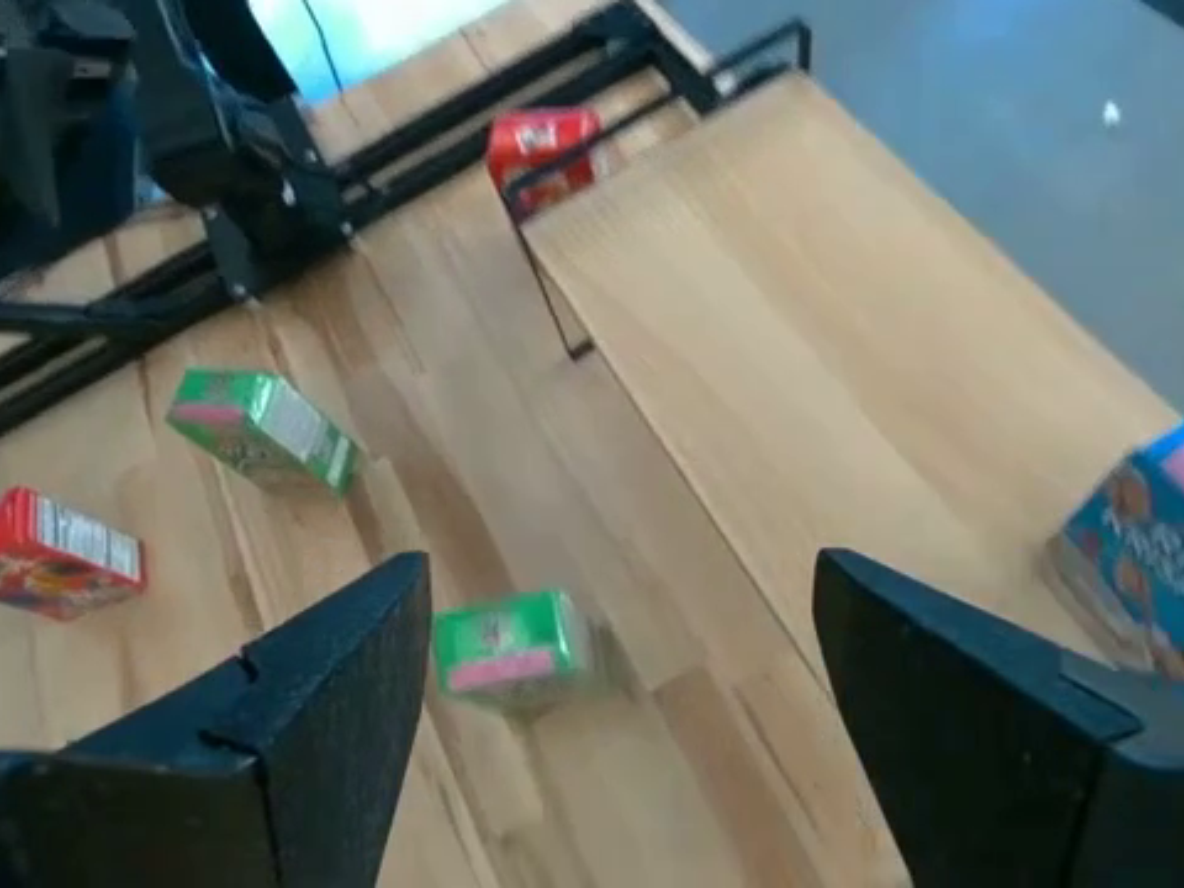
- Roughly how far is the green box at column 240, row 410 from the red box at column 16, row 553 in the actual scene?
- ~182 mm
- Could you tell me how long the green box at column 240, row 410 is in the real world?
- ~134 mm
